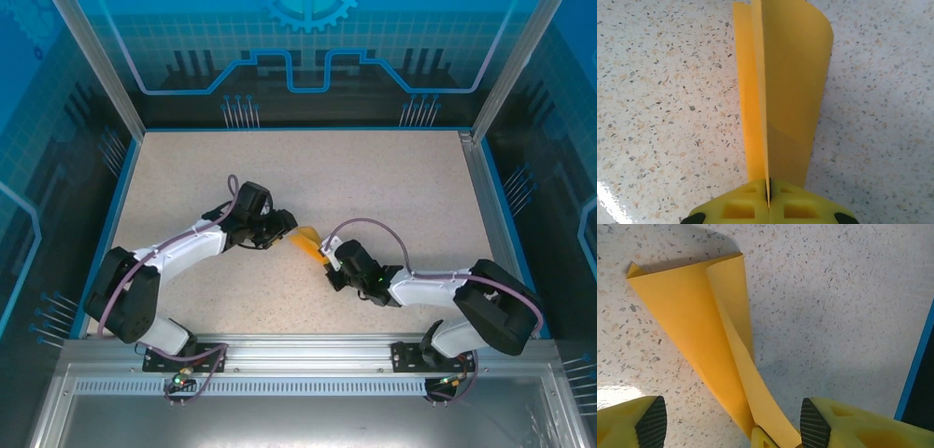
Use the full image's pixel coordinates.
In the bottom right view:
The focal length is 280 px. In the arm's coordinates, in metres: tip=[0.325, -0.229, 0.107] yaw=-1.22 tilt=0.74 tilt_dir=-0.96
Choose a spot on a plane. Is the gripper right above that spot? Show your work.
Plane: pixel (704, 325)
Going straight down, the gripper lands at: (622, 329)
Error right in the picture ≈ 0.052 m
Error up in the picture ≈ -0.008 m
Picture right, in the arm's axes = (cos(yaw), sin(yaw)) = (cos(-1.22), sin(-1.22)) = (0.344, -0.939)
Picture up, in the arm's axes = (-sin(yaw), cos(yaw)) = (0.939, 0.344)
Move = error right · picture right + error up · picture up = 0.052 · (0.344, -0.939) + (-0.008) · (0.939, 0.344) = (0.010, -0.052) m
New position = tip + move = (0.325, -0.229) + (0.010, -0.052) = (0.335, -0.281) m
Distance to move = √(0.010² + (-0.052)²) = 0.053 m
Lined up (within 0.02 m)? 0.053 ≥ 0.02, so no
